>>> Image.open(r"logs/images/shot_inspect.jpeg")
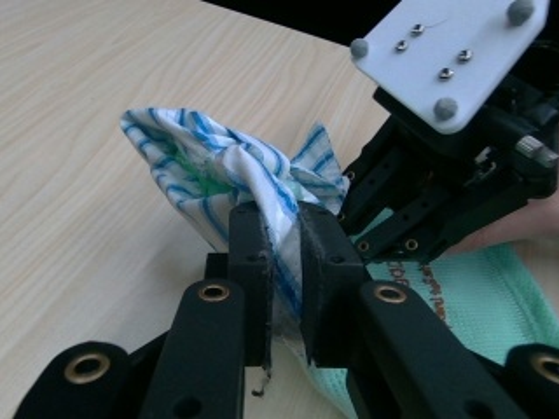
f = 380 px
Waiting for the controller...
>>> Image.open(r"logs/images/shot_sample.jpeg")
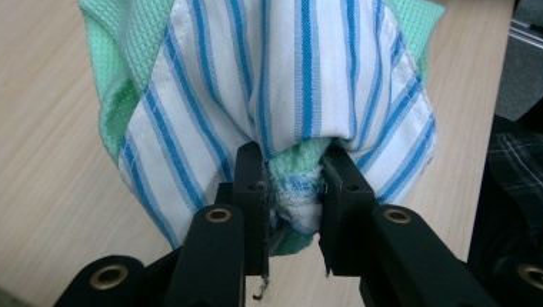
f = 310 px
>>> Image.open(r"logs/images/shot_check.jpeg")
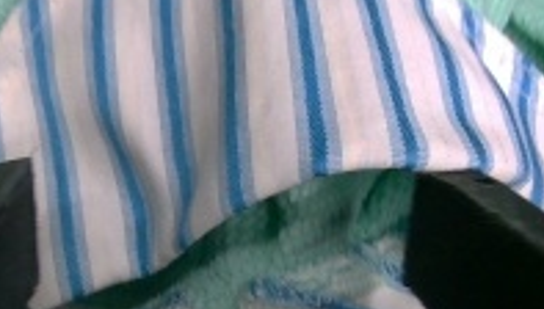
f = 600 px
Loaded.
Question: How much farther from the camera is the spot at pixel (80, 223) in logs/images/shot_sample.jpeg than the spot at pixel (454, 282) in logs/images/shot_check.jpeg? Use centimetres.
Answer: 14.6 centimeters

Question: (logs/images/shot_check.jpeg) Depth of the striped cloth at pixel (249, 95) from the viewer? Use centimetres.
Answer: 9.3 centimeters

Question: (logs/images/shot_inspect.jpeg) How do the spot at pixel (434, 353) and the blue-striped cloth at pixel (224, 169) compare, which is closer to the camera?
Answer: the spot at pixel (434, 353)

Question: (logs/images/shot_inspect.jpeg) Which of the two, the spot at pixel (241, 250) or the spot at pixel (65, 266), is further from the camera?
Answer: the spot at pixel (65, 266)

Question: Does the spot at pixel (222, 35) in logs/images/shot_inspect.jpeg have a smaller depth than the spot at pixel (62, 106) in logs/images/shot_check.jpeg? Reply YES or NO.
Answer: NO

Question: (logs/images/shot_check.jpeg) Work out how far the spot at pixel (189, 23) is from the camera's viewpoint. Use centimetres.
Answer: 9.9 centimeters

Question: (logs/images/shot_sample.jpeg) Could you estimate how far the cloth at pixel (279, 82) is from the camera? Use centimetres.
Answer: 8.1 centimeters

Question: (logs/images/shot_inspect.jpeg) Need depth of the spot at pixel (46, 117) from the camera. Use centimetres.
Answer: 27.4 centimeters

